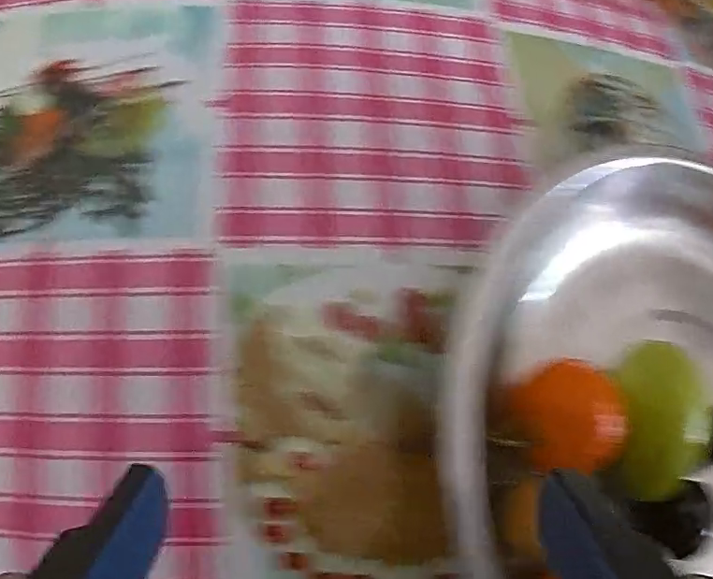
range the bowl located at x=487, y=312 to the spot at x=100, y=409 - 11.9 cm.
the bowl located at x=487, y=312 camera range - 16.0 cm.
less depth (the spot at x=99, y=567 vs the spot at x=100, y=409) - The spot at x=99, y=567.
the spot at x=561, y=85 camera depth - 24.3 cm.
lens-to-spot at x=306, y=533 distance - 15.9 cm.
